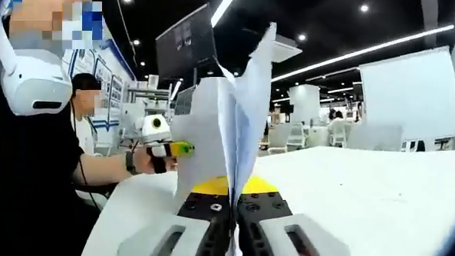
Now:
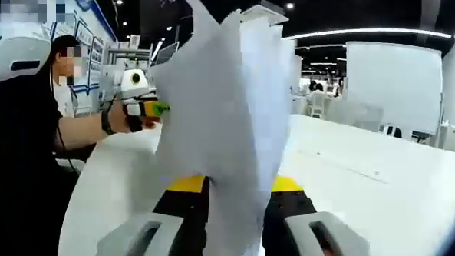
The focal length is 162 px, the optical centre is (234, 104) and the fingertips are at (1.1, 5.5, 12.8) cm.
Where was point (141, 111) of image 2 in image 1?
[167, 152]
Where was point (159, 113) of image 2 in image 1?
[184, 153]
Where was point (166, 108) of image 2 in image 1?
[191, 147]
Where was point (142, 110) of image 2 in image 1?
[168, 151]
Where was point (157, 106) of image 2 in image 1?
[183, 146]
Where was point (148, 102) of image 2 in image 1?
[174, 143]
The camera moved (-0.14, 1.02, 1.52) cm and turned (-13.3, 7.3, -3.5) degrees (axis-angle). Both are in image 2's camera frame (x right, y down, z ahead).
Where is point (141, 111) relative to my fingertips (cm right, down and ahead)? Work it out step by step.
Match in image 1: (167, 152)
Lens distortion: too large to triangulate
Estimated depth ≈ 27.8 cm
Right of the camera ≈ -18.0 cm
Down from the camera ≈ 1.5 cm
Offset = (right, down, depth) - fingertips = (-18.0, 1.5, 27.8) - (1.1, 5.5, 12.8) = (-19.1, -4.0, 15.0) cm
Between the fingers? no
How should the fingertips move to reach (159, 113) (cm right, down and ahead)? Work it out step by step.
Match in image 1: (184, 153)
Lens distortion: small
Without the rotation = (184, 153) rotated by (13.3, -7.3, 3.5) degrees = (161, 112)
Parallax in x = 161 - 159 = 2 px, too small to triangulate
Estimated depth ≈ 27.1 cm
Right of the camera ≈ -13.6 cm
Down from the camera ≈ 1.7 cm
Offset = (right, down, depth) - fingertips = (-13.6, 1.7, 27.1) - (1.1, 5.5, 12.8) = (-14.7, -3.8, 14.3) cm
Between the fingers? no
